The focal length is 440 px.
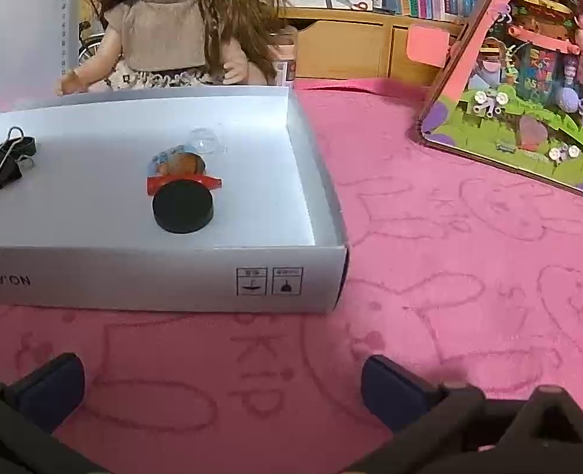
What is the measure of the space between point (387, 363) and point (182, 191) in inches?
6.19

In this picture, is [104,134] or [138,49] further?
[138,49]

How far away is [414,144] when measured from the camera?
362 millimetres

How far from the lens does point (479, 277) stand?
219 mm

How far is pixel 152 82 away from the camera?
39.9 cm

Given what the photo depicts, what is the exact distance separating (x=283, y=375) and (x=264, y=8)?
35.3 cm

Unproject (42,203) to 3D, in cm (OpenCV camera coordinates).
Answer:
(-15.5, -2.3, 24.4)

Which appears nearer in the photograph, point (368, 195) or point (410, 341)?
point (410, 341)

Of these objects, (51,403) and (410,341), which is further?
(410,341)

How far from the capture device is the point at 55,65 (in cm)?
36.9

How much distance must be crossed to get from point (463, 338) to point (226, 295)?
0.350ft

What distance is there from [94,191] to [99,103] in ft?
0.399

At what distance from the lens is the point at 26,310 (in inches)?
6.72

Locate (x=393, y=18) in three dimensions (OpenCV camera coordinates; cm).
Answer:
(12.5, -25.2, 45.6)

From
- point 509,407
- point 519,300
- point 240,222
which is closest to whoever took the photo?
point 509,407

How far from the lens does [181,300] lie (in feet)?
0.580

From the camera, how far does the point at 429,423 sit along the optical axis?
0.075m

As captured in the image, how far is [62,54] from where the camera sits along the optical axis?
36.6 centimetres

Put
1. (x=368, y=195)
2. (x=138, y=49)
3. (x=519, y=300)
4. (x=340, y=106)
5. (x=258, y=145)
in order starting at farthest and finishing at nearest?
(x=340, y=106)
(x=138, y=49)
(x=258, y=145)
(x=368, y=195)
(x=519, y=300)

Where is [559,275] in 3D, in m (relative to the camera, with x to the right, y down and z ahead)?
(0.162, 0.021, 0.226)

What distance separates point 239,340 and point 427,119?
258 millimetres

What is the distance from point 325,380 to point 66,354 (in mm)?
94

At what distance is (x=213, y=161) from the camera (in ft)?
0.985
